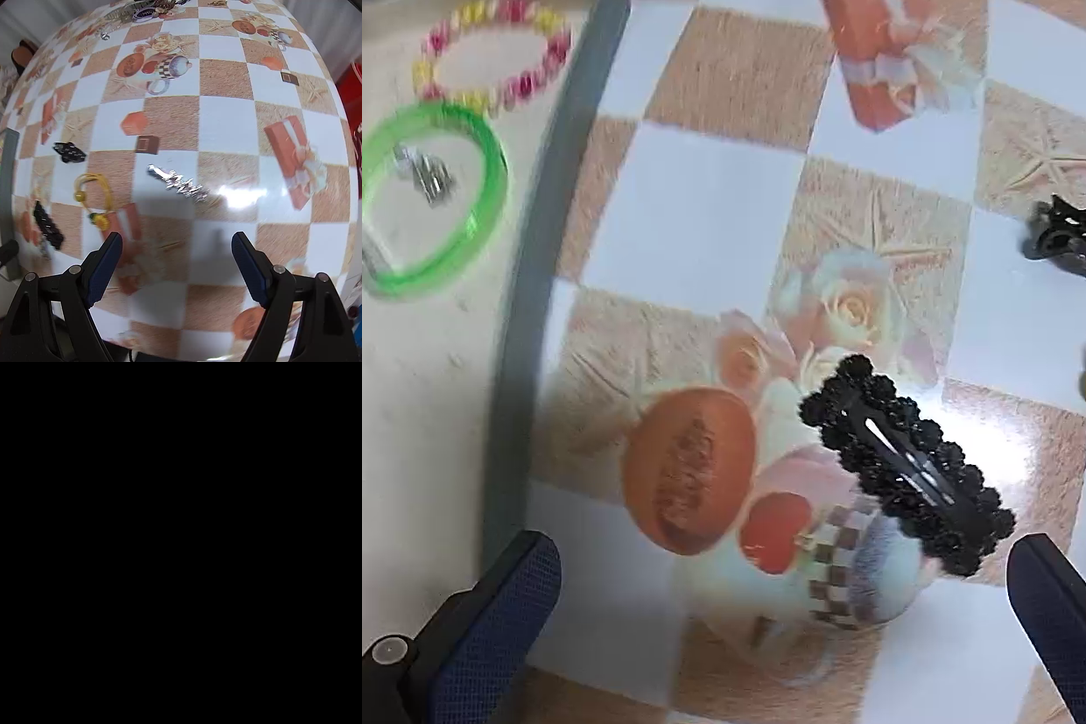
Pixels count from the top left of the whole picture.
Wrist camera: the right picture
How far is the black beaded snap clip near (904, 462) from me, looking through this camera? 165 mm
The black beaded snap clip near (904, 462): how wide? 30 mm
